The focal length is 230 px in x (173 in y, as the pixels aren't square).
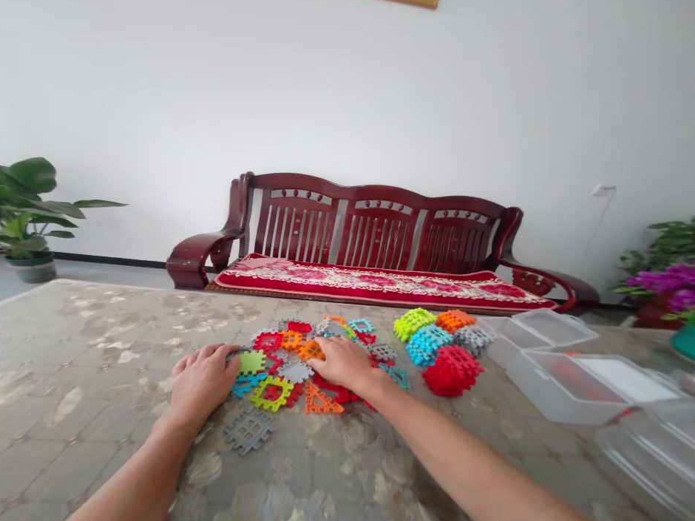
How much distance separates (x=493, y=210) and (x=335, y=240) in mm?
1041

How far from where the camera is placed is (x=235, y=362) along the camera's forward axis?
1.263 feet

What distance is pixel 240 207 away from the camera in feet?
4.116

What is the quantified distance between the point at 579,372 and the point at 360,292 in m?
0.665

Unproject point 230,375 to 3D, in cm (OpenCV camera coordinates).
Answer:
(-18.1, 23.3, 34.8)

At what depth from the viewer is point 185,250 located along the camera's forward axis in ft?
2.767

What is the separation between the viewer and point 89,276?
55.57 inches

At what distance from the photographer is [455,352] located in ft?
1.389

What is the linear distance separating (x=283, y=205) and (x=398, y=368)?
47.50 inches

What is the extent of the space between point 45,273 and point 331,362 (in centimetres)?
209.4

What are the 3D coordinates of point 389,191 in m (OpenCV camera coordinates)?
(0.244, -0.549, 1.398)

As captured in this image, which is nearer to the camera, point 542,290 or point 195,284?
point 195,284

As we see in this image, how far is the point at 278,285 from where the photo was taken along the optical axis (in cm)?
95.5

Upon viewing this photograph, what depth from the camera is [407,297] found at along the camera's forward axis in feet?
3.399

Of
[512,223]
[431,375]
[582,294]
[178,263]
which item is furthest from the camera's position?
[512,223]

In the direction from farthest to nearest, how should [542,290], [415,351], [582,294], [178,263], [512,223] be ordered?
[512,223] > [542,290] > [582,294] > [178,263] > [415,351]

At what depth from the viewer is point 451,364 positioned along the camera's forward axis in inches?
15.60

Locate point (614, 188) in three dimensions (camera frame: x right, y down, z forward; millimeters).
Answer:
(1678, -606, 1574)

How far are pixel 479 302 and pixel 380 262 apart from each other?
58.9cm

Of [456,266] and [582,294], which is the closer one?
[582,294]

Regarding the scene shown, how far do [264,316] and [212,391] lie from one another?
259 millimetres

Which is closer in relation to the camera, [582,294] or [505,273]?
[582,294]

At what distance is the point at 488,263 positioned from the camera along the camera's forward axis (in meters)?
1.597
